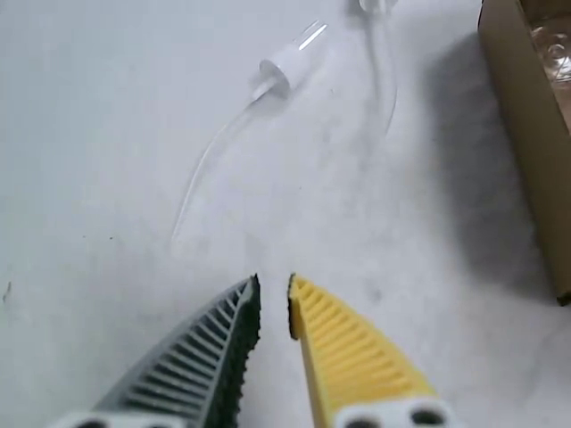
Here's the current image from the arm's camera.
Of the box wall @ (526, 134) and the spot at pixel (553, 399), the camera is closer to the spot at pixel (553, 399).
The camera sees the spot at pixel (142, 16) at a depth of 0.303 m.
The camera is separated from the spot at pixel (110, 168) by 0.241 m.
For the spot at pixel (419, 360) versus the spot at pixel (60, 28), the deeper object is the spot at pixel (60, 28).
